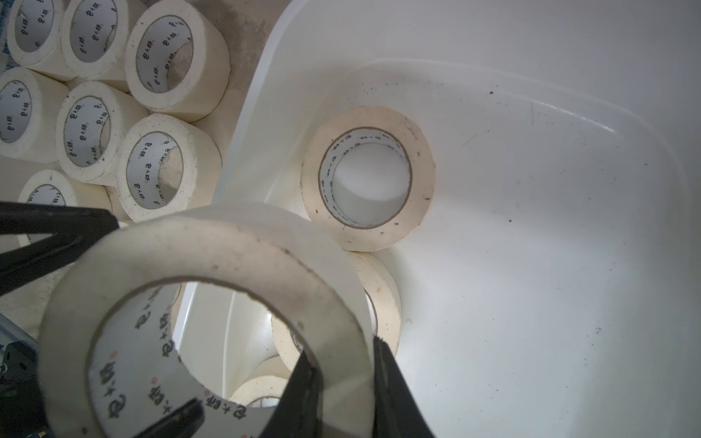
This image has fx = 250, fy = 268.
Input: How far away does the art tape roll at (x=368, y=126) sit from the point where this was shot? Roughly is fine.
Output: 21 centimeters
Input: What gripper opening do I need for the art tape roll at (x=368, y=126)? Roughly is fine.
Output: 12 centimeters
